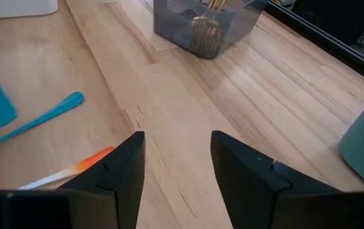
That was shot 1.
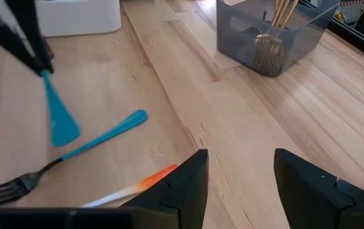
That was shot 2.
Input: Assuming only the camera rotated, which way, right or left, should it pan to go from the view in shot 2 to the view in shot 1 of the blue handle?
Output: right
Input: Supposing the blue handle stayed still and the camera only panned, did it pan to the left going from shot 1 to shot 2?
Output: yes
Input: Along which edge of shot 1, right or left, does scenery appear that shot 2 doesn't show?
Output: right
